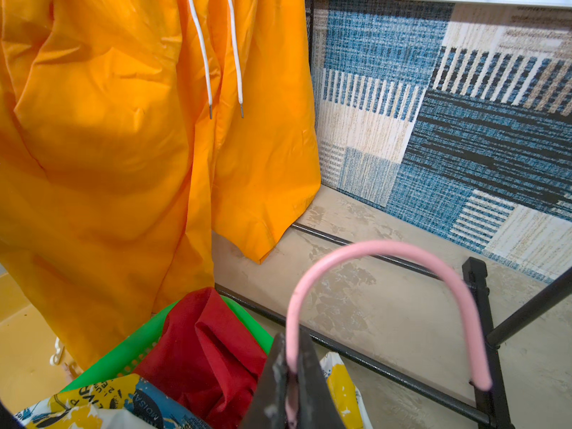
the spot at pixel (x=175, y=182) observed depth = 35.5 centimetres.
camera-nearest of the spot at pixel (x=356, y=105) and the spot at pixel (x=135, y=177) = The spot at pixel (x=135, y=177).
the spot at pixel (x=173, y=144) camera depth = 31.9 centimetres.
the spot at pixel (x=113, y=177) to the spot at pixel (x=175, y=182) dist = 7.7 centimetres.
estimated depth of the spot at pixel (x=113, y=177) = 29.2 centimetres.
front-most of the spot at pixel (x=489, y=219), the spot at pixel (x=88, y=76) = The spot at pixel (x=88, y=76).
the spot at pixel (x=489, y=219) distance from the spot at pixel (x=173, y=144) = 57.1 centimetres.
the spot at pixel (x=135, y=177) → the spot at pixel (x=88, y=76) length = 11.0 centimetres.
